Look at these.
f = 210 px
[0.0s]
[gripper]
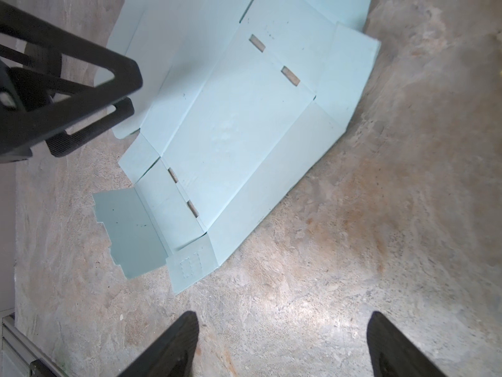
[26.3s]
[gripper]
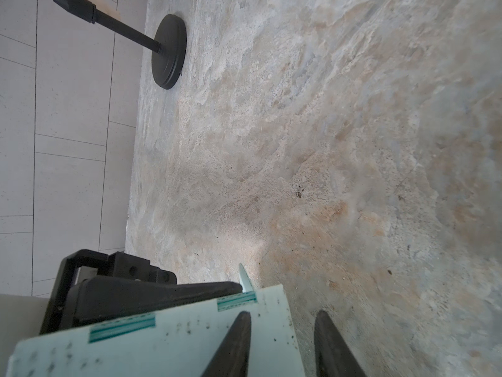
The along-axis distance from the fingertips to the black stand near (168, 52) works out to thirty-eight centimetres.
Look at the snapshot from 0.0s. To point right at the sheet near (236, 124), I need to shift four centimetres left and six centimetres up.
